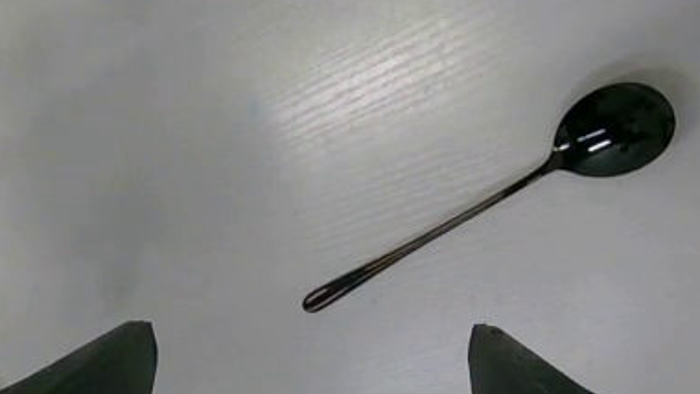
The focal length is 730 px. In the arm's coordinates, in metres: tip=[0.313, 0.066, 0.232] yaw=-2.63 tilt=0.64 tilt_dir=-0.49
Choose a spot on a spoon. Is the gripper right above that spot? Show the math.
Spoon: at (618, 129)
Where the gripper would land: (500, 146)
Error right in the image: about 0.051 m
Error up in the image: about 0.015 m
Image right, in the arm's axes = (cos(yaw), sin(yaw)) = (cos(-2.63), sin(-2.63)) = (-0.872, -0.490)
Image up, in the arm's axes = (-sin(yaw), cos(yaw)) = (0.490, -0.872)
Move = error right * image right + error up * image up = 0.051 * (-0.872, -0.490) + 0.015 * (0.490, -0.872) = (-0.037, -0.038) m
Goal = tip + move = (0.313, 0.066) + (-0.037, -0.038) = (0.276, 0.028) m
Length of the move = sqrt((-0.037)^2 + (-0.038)^2) = 0.053 m
Lined up (within 0.02 m)? 0.053 >= 0.02, so no
